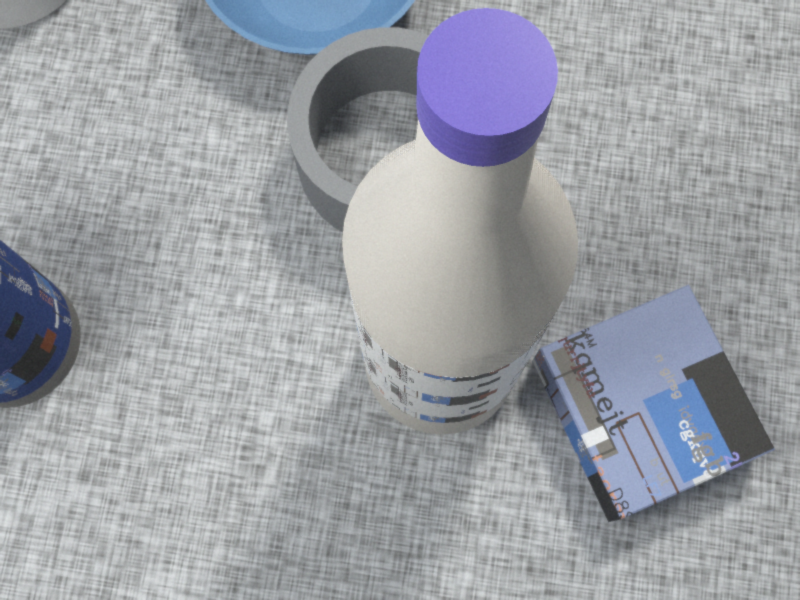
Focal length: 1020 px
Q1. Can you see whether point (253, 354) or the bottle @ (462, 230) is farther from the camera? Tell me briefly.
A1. Of point (253, 354) and the bottle @ (462, 230), the one with the larger depth is point (253, 354).

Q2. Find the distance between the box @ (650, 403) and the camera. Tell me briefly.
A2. Measured from the camera, the box @ (650, 403) is 47.1 centimetres away.

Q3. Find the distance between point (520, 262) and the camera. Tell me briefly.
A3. The camera is separated from point (520, 262) by 29.2 centimetres.

